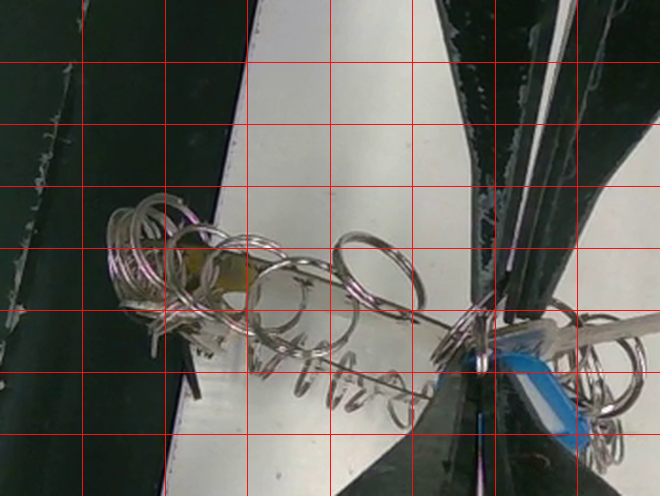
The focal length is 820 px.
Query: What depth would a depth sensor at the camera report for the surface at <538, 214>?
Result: 13.2 centimeters
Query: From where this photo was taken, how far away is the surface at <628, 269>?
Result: 37.8 centimeters
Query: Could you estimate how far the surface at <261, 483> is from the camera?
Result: 32.3 centimeters
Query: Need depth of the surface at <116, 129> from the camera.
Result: 33.8 centimeters
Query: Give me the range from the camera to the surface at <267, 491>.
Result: 32.3 centimeters
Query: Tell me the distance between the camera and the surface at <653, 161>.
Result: 39.4 centimeters
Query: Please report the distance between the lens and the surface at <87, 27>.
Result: 34.3 centimeters
